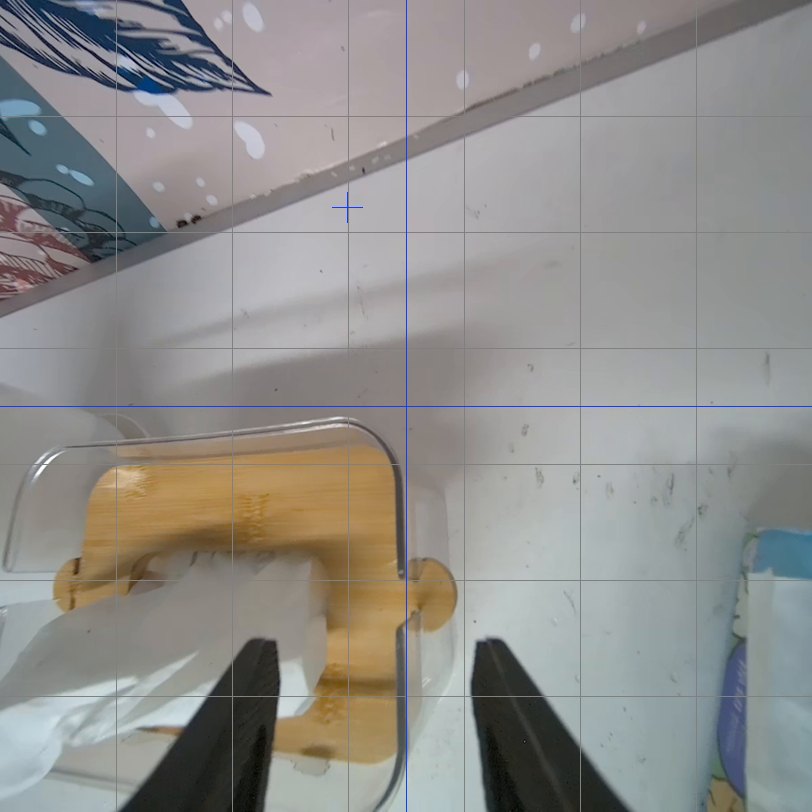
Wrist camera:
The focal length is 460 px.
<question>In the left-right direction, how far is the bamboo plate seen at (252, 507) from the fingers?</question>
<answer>2.1 inches to the left or so.</answer>
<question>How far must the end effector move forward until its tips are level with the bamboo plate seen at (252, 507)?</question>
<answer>Around 3.8 inches to go.</answer>
